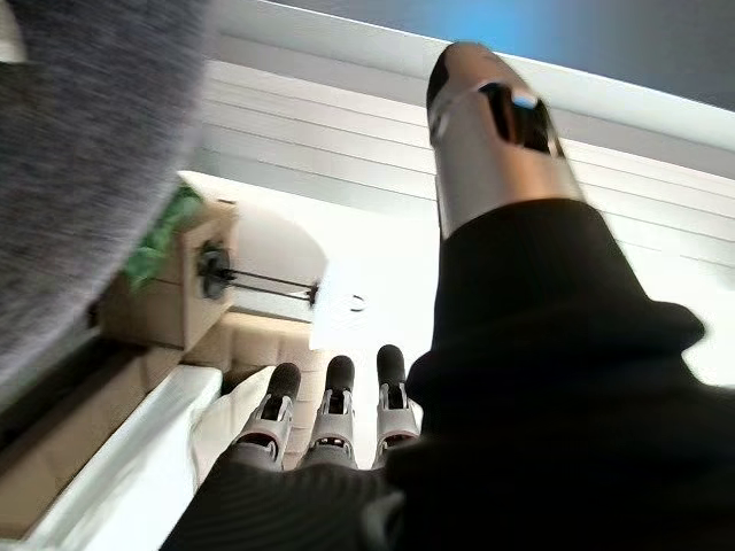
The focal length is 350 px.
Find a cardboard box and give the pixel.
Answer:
(172,288)

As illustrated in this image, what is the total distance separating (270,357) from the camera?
1.539m
